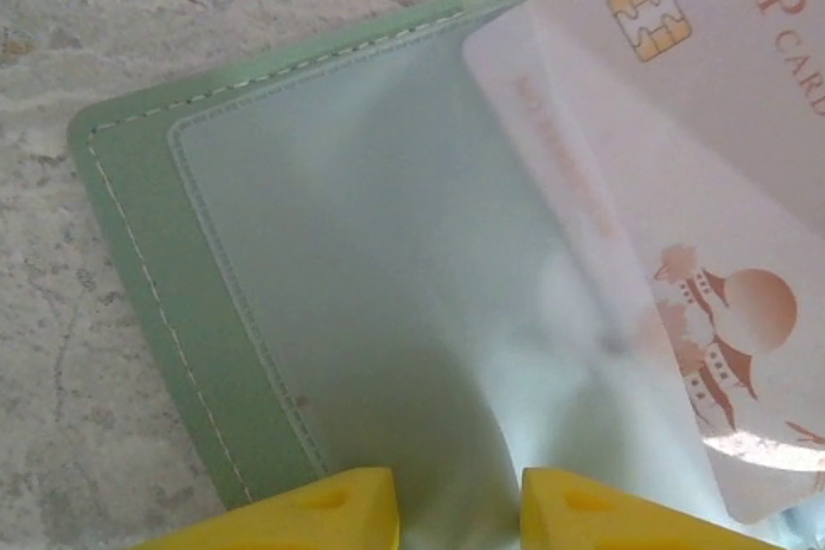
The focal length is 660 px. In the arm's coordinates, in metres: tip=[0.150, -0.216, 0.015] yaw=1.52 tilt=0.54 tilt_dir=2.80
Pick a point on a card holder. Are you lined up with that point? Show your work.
Card holder: at (175, 298)
Spot straight below the gripper: (451, 501)
Error right in the image ≈ -0.040 m
Error up in the image ≈ 0.029 m
Image right, in the arm's axes = (cos(yaw), sin(yaw)) = (cos(1.52), sin(1.52)) = (0.051, 0.999)
Image up, in the arm's axes = (-sin(yaw), cos(yaw)) = (-0.999, 0.051)
Move = error right × image right + error up × image up = -0.040 × (0.051, 0.999) + 0.029 × (-0.999, 0.051) = (-0.031, -0.038) m
New position = tip + move = (0.150, -0.216) + (-0.031, -0.038) = (0.119, -0.254) m
Distance to move = √((-0.031)² + (-0.038)²) = 0.049 m
Lined up (within 0.02 m)? 0.049 ≥ 0.02, so no
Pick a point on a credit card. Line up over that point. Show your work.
Credit card: at (773, 172)
Spot straight below the gripper: (451, 501)
Error right in the image ≈ 0.046 m
Error up in the image ≈ 0.046 m
Image right, in the arm's axes = (cos(yaw), sin(yaw)) = (cos(1.52), sin(1.52)) = (0.051, 0.999)
Image up, in the arm's axes = (-sin(yaw), cos(yaw)) = (-0.999, 0.051)
Move = error right × image right + error up × image up = 0.046 × (0.051, 0.999) + 0.046 × (-0.999, 0.051) = (-0.044, 0.048) m
New position = tip + move = (0.150, -0.216) + (-0.044, 0.048) = (0.106, -0.168) m
Distance to move = √((-0.044)² + 0.048²) = 0.065 m
Lined up to begin with (within 0.02 m)? 0.065 ≥ 0.02, so no
